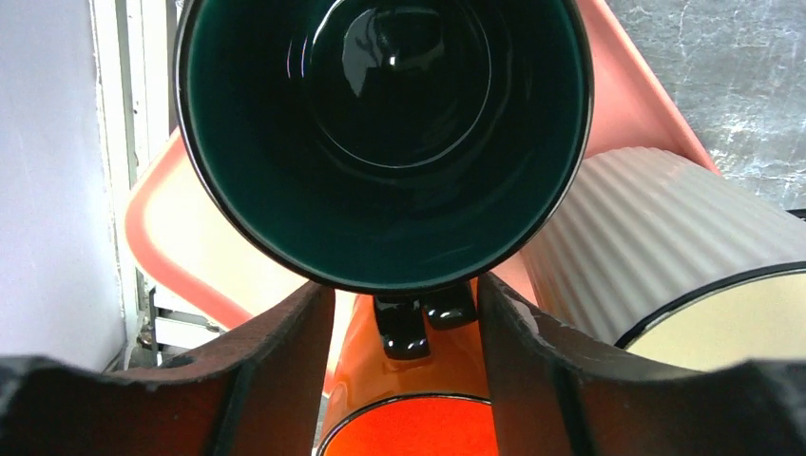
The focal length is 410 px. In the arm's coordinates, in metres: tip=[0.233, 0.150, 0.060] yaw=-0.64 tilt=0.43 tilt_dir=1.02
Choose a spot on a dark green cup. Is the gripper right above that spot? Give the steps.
Dark green cup: at (384, 118)
Spot straight below the gripper: (404, 280)
Offset right in the picture ≈ -0.008 m
Offset up in the picture ≈ 0.051 m
Picture right, in the arm's axes = (cos(yaw), sin(yaw)) = (cos(-0.64), sin(-0.64)) = (0.802, -0.597)
Picture up, in the arm's axes = (-sin(yaw), cos(yaw)) = (0.597, 0.802)
Move = offset right * picture right + offset up * picture up = -0.008 * (0.802, -0.597) + 0.051 * (0.597, 0.802) = (0.024, 0.046) m
New position = tip + move = (0.233, 0.150) + (0.024, 0.046) = (0.257, 0.196) m
Length of the move = sqrt(0.024^2 + 0.046^2) = 0.052 m
Lined up (within 0.02 m)? 0.052 >= 0.02, so no
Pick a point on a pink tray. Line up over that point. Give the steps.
Pink tray: at (194, 256)
Spot straight below the gripper: (404, 280)
Offset right in the picture ≈ -0.105 m
Offset up in the picture ≈ -0.017 m, after correcting for the viewing angle (in raw pixels, the point is above the landing spot)
Picture right, in the arm's axes = (cos(yaw), sin(yaw)) = (cos(-0.64), sin(-0.64)) = (0.802, -0.597)
Picture up, in the arm's axes = (-sin(yaw), cos(yaw)) = (0.597, 0.802)
Move = offset right * picture right + offset up * picture up = -0.105 * (0.802, -0.597) + (-0.017) * (0.597, 0.802) = (-0.094, 0.049) m
New position = tip + move = (0.233, 0.150) + (-0.094, 0.049) = (0.139, 0.199) m
Length of the move = sqrt((-0.094)^2 + 0.049^2) = 0.106 m
Already lined up (within 0.02 m)? 0.106 >= 0.02, so no
